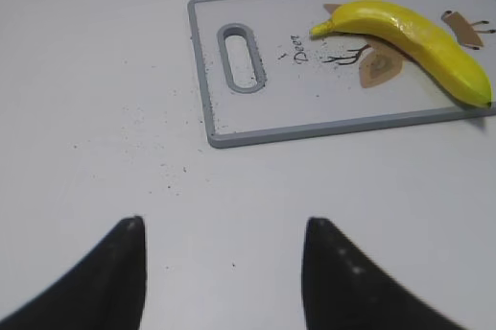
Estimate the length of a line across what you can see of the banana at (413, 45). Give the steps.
Physical size ~ 16.4 cm
Edges: (334, 12), (487, 77)
Apparent size = sqrt((487 - 334)**2 + (77 - 12)**2) = 166 px
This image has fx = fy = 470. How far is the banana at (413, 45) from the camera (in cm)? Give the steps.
Distance from the camera = focal length * physical size / apparent size = 470 * 16.4 / 166 = 46.4 cm
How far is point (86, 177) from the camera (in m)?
0.415
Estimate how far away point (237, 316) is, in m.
0.334
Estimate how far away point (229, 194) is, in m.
0.399
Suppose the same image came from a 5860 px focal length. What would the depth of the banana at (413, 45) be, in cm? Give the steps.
Distance from the camera = focal length * physical size / apparent size = 5860 * 16.4 / 166 = 578.9 cm
